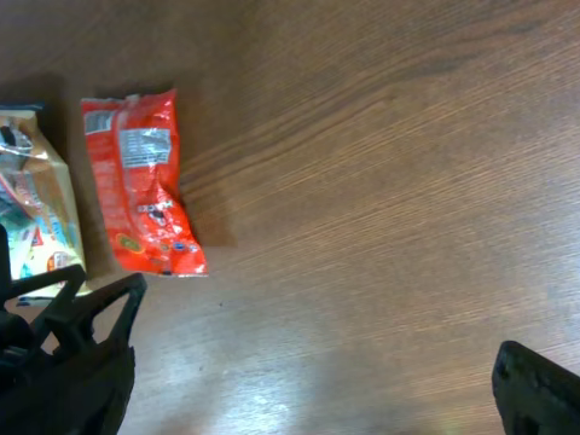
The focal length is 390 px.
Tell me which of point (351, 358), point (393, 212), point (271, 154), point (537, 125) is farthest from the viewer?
point (351, 358)

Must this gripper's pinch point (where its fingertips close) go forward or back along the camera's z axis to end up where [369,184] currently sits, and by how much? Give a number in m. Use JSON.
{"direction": "forward", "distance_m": 0.210}

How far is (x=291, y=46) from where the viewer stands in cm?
29.9

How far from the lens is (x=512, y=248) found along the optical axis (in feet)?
0.907

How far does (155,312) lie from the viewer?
0.429 meters

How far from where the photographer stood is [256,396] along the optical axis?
40.7 cm

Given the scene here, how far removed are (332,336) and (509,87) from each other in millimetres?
244

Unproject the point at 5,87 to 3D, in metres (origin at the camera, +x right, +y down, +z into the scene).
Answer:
(-0.298, -0.136, 0.424)

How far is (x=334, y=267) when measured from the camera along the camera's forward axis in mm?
335

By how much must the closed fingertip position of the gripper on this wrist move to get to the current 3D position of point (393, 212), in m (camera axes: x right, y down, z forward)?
(0.076, -0.039, 0.208)

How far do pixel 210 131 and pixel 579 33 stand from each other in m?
0.276

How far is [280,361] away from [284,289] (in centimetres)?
7.9

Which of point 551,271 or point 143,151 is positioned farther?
point 143,151

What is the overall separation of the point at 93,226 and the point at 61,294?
0.444 feet

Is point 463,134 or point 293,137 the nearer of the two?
point 463,134

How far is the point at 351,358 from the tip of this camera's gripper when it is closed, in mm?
279

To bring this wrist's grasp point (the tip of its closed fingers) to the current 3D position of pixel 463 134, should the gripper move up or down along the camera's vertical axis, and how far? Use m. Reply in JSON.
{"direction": "up", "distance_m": 0.093}

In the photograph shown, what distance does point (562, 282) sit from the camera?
0.270 m

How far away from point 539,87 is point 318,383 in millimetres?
307

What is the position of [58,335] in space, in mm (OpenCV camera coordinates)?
(-131, 67, 229)

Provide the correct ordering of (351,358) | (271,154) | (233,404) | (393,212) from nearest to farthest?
(393,212), (271,154), (351,358), (233,404)

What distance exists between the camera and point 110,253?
0.430 metres

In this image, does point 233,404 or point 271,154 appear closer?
point 271,154

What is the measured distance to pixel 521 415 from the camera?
3.19 inches

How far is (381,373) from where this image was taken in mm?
345

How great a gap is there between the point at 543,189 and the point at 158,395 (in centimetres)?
44.6

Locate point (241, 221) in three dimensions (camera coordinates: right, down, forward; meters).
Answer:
(-0.043, 0.004, 0.358)
